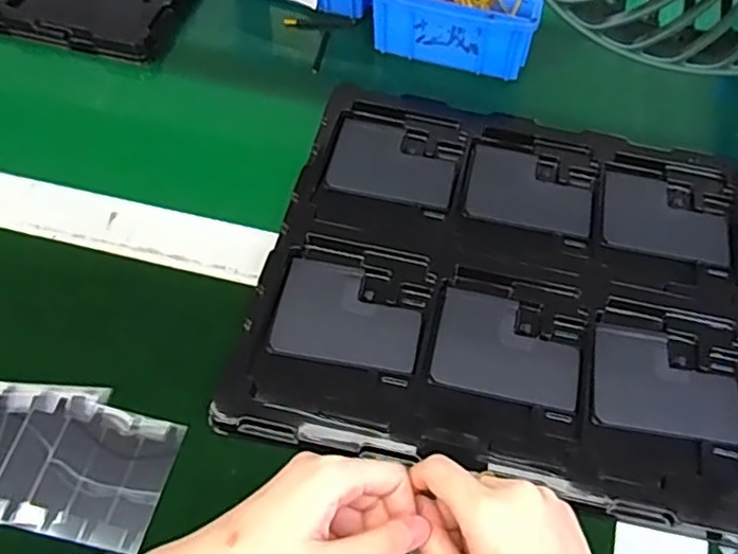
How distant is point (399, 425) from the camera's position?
0.383 metres

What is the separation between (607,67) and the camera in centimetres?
58.0

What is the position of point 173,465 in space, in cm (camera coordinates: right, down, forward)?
(-11.0, 10.7, 38.2)

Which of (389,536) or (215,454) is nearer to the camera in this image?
(389,536)

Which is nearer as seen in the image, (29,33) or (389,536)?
(389,536)

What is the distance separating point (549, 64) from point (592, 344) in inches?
11.21

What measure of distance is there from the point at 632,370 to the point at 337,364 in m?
0.184

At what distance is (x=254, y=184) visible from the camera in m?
0.533

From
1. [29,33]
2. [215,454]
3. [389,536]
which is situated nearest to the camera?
[389,536]

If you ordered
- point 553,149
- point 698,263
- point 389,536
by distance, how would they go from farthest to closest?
1. point 553,149
2. point 698,263
3. point 389,536

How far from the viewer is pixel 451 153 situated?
49.6cm

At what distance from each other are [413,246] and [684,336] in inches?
7.34

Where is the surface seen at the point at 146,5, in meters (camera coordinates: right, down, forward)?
(-0.182, -0.224, 0.564)

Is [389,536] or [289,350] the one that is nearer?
[389,536]

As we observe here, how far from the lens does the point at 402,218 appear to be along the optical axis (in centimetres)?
46.2

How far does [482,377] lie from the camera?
0.401 metres

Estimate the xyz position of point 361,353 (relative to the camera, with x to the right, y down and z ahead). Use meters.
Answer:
(-0.004, 0.047, 0.408)

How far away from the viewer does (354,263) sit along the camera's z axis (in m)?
0.441

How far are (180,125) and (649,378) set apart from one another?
1.328 feet

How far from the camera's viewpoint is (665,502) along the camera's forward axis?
14.07 inches

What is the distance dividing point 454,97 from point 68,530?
411 mm

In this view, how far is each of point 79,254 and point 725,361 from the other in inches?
16.86

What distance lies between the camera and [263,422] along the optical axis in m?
0.379
